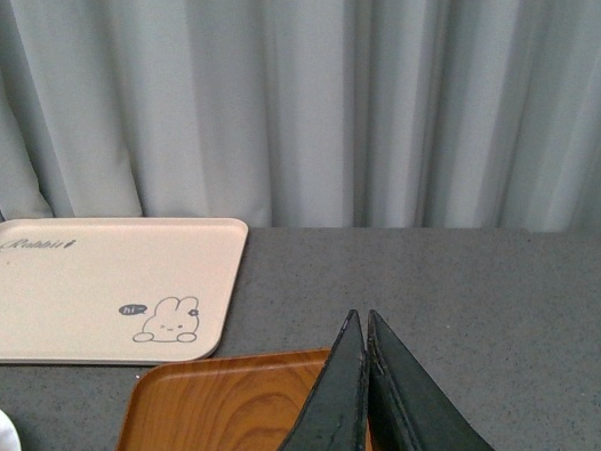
Quick one: depth of the spot at (217,159)? -> 0.624 m.
How far is the spot at (359,167) away from the spot at (307,348)? -> 0.283 m.
Please determine whether the spot at (214,425) is closer to the camera than the spot at (275,73). (Y/N) -> Y.
